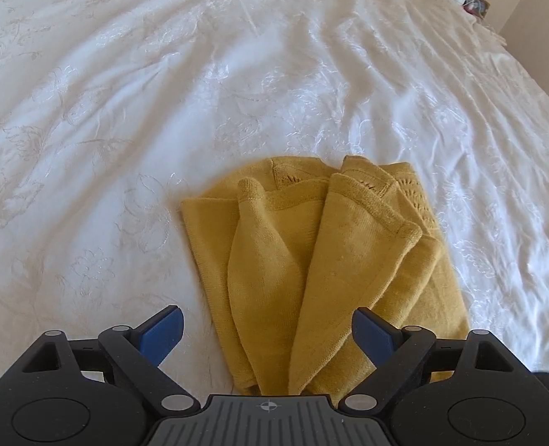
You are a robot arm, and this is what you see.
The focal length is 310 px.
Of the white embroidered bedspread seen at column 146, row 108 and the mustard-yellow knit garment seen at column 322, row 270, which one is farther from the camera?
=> white embroidered bedspread
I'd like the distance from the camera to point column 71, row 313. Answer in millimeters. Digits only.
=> 175
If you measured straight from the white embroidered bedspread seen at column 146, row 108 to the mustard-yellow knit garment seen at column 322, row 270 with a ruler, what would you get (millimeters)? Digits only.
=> 226
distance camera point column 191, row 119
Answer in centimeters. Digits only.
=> 27.5
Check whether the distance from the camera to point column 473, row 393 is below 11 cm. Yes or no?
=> yes
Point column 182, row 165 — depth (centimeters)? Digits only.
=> 25.1
